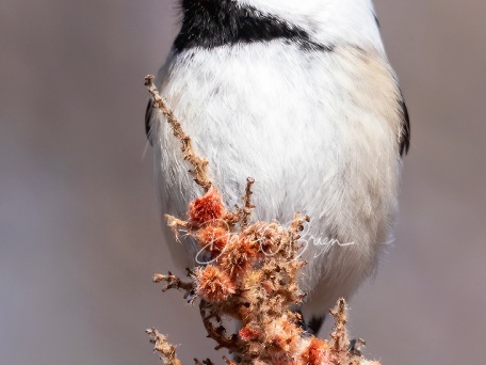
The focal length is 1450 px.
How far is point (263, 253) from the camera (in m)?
0.266
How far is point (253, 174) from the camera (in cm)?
34.0
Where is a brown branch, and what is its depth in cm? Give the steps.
Location: (181, 137)
Opposite edges: (146, 76), (209, 188)
Span in the image = √((209 - 146)² + (188 - 76)²) = 129 px
Actual span ≈ 2.4 cm
Depth = focal length × actual span / span in the image = 1450 × 2.4 / 129 = 27.0 cm
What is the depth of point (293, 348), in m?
0.261
